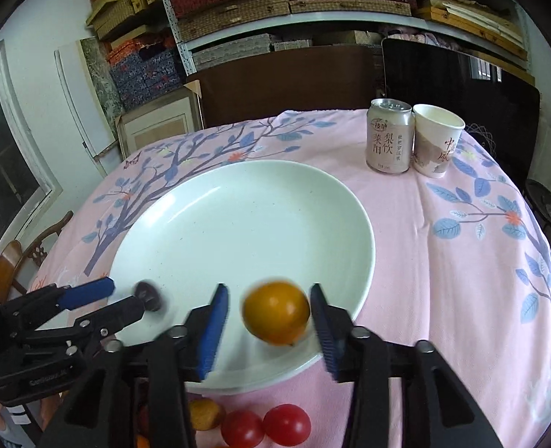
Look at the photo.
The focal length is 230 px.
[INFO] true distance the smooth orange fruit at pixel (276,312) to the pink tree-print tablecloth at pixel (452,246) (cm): 18
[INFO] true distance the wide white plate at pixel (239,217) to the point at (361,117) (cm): 34
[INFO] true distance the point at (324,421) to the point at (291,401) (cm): 3
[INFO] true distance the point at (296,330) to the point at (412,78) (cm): 100
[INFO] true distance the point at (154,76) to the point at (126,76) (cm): 24
